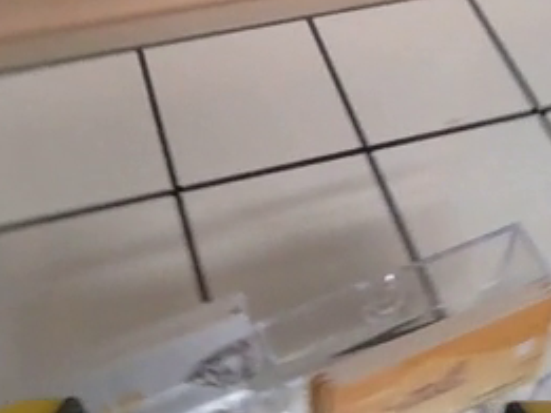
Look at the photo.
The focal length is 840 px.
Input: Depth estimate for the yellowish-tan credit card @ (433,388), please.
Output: 28.5 cm
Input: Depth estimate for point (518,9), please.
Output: 49.1 cm
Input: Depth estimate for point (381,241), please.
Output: 40.1 cm
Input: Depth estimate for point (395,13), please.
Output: 48.5 cm
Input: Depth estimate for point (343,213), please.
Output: 41.0 cm
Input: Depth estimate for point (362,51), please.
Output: 46.8 cm
